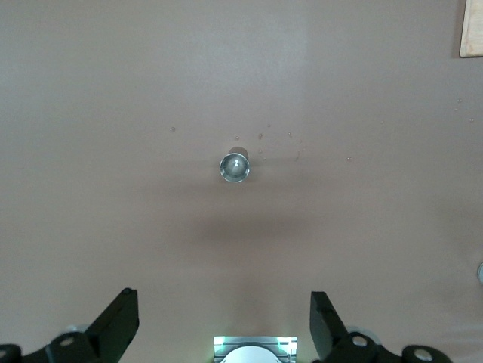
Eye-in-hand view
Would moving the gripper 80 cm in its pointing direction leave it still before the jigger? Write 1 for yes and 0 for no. 0
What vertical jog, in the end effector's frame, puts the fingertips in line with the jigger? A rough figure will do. The up/down offset of the jigger from the tool axis, in the gripper's own frame, is 6 cm up.
